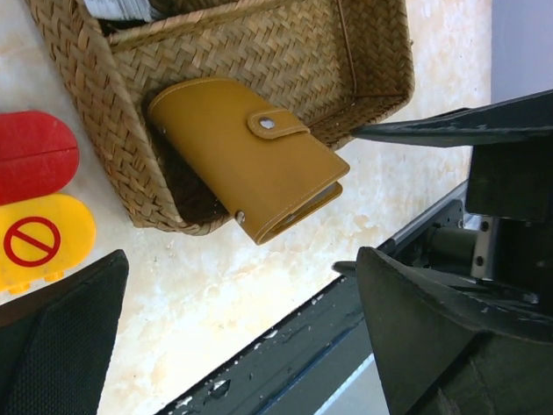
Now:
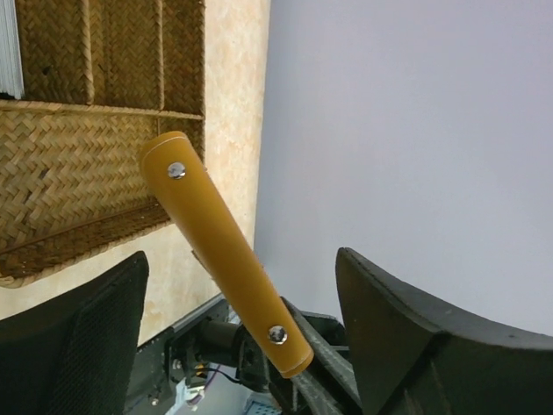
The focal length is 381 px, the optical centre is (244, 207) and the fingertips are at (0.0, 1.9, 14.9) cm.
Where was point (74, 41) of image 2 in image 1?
out of view
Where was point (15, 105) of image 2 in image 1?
[150, 30]
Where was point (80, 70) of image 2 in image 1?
out of view
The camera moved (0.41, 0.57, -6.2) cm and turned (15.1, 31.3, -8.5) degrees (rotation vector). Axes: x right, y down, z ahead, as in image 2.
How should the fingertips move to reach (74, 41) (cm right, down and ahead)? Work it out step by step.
Same point in image 1: out of view, so can't triangulate
Estimated depth ≈ 24.7 cm
Right of the camera ≈ -11.2 cm
Down from the camera ≈ -10.9 cm
Offset = (right, down, depth) - fingertips = (-11.2, -10.9, 24.7) - (0.0, 1.9, 14.9) = (-11.2, -12.8, 9.8) cm
Between the fingers? no
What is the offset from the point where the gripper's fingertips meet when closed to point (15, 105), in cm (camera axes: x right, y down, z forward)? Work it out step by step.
Same point in image 1: (150, 30)
Lens distortion: small
With the camera's turn undone = (150, 30) rotated by (-15.1, -31.3, 8.5) degrees = (-79, 75)
Shift in x = -79 - 15 = -94 px
Pixels from centre = -79 - 244 = -323 px
Depth = (focal length · move right - pixels from centre · move ahead) / shift = (381 · 0.41 - (-323) · (-6.2)) / (-94) = (156.21 - 2002.6) / (-94) = -1846.39 / (-94) = 19.6 cm
Right of the camera = (x - centre x) · depth / focal length = (15 - 244) · 19.6 / 381 = -11.8 cm
Down from the camera = (y - centre y) · depth / focal length = (105 - 207) · 19.6 / 381 = -5.2 cm
Offset = (right, down, depth) - fingertips = (-11.8, -5.2, 19.6) - (0.0, 1.9, 14.9) = (-11.8, -7.1, 4.7) cm
Between the fingers? no
